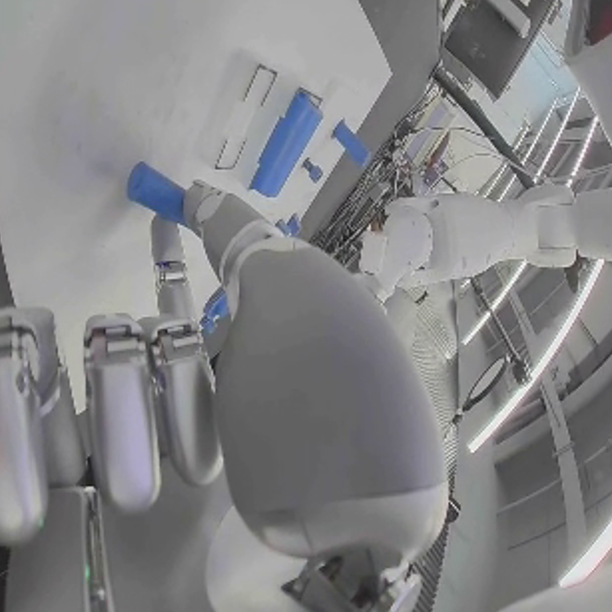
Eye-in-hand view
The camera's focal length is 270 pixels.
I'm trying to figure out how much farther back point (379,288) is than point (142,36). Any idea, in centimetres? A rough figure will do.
33 centimeters
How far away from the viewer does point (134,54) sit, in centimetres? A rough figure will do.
7 centimeters
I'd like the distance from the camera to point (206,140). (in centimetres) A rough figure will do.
13 centimeters
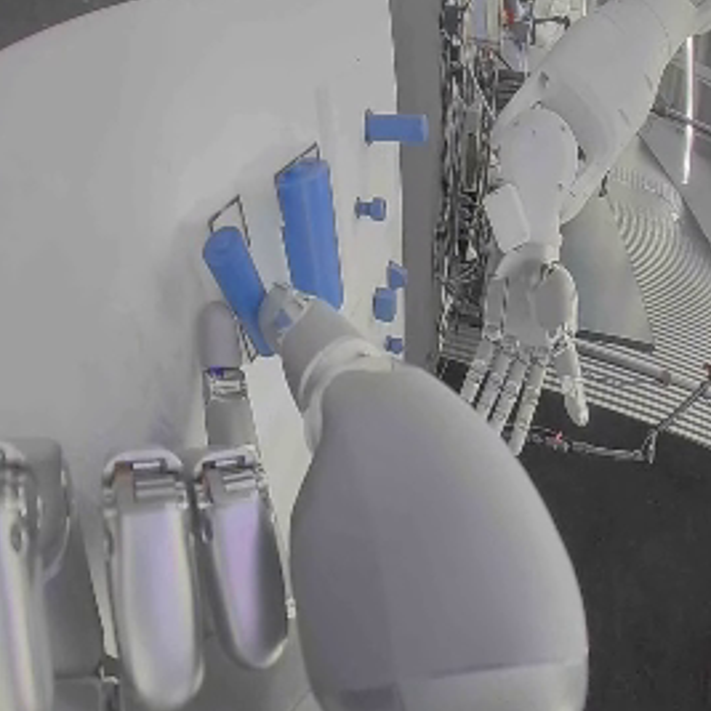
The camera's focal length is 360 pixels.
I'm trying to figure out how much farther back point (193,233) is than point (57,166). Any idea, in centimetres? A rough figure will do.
5 centimeters
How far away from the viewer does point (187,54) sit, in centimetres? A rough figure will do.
11 centimeters
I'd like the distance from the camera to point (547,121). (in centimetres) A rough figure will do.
30 centimeters
